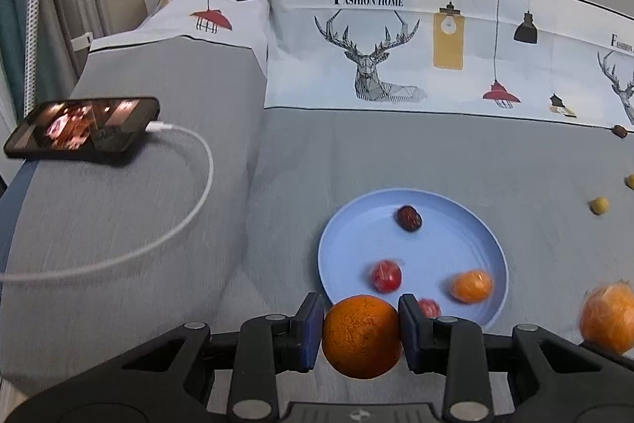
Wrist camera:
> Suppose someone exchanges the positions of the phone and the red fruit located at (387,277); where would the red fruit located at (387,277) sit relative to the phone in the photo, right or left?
left
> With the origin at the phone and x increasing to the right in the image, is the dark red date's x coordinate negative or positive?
positive
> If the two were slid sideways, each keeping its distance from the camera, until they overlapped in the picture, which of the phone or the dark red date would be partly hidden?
the dark red date
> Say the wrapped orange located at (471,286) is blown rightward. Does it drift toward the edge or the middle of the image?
the edge
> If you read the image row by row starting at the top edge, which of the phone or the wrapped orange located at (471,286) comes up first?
the phone
